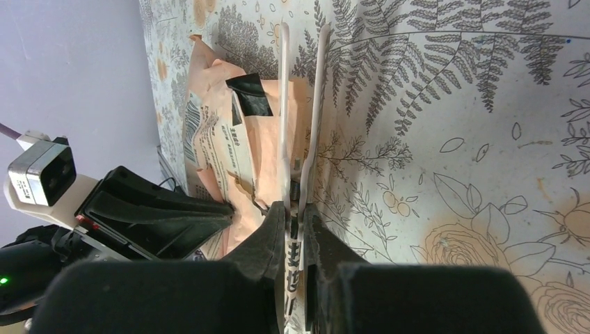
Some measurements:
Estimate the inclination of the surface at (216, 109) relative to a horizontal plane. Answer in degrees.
2
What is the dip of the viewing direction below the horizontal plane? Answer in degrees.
32
